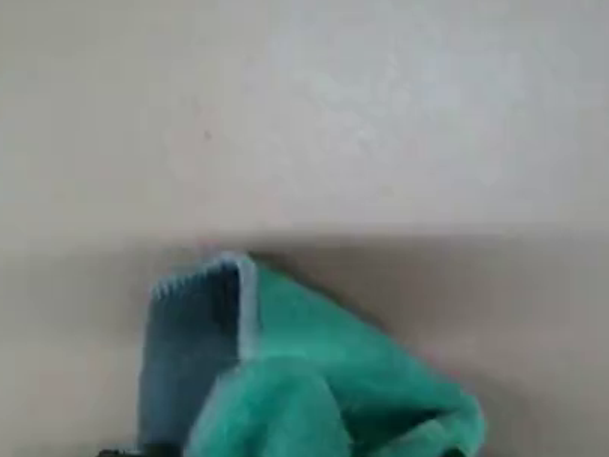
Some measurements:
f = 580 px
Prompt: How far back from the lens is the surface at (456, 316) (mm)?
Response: Around 170 millimeters

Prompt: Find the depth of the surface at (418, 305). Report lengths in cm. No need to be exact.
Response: Around 17 centimeters

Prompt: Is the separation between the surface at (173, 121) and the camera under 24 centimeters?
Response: Yes

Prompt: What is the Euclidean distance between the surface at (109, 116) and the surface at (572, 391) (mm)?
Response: Around 161 millimeters

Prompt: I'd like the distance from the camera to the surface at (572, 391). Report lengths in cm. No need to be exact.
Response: Around 17 centimeters

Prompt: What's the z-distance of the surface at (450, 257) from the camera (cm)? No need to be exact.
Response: Around 17 centimeters

